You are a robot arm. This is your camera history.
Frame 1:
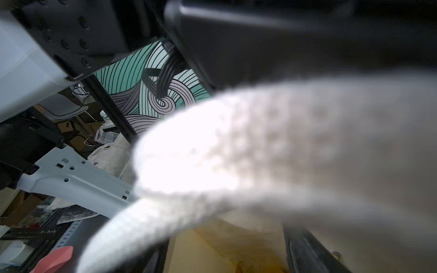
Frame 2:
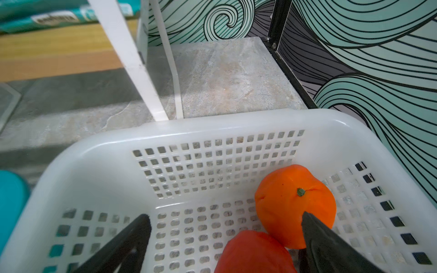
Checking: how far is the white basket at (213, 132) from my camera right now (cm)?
13.4 centimeters.
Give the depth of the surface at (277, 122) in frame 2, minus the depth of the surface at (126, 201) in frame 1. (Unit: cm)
-13.5 centimeters.
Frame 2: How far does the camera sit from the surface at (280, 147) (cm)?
16.0 centimeters.
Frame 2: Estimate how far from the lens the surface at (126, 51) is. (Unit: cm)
8.8 centimeters.
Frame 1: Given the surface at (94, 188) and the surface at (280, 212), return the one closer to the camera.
The surface at (280, 212).
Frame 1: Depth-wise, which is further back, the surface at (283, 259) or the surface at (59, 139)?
The surface at (59, 139).
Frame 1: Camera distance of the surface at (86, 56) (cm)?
11.3 centimeters.
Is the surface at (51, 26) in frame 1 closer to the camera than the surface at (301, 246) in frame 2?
No.
